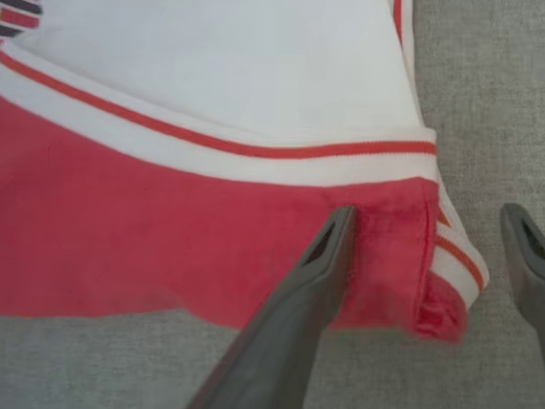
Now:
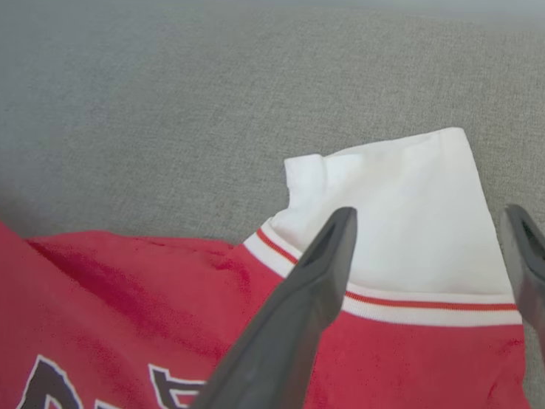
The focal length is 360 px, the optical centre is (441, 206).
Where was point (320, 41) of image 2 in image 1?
out of view
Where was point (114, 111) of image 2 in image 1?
out of view
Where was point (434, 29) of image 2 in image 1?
out of view
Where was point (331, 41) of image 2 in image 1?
out of view
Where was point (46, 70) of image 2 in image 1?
out of view
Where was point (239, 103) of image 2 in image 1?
out of view
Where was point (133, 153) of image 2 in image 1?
out of view
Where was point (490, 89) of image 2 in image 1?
out of view
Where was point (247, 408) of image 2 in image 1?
on the gripper
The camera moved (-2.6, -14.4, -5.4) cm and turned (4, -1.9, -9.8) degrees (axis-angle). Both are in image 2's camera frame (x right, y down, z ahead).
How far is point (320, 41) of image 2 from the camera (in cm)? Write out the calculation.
Match in image 1: out of view, so can't triangulate
Depth by eye ≈ 28.4 cm
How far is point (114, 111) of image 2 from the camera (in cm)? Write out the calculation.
Match in image 1: out of view, so can't triangulate
Depth by eye ≈ 25.8 cm
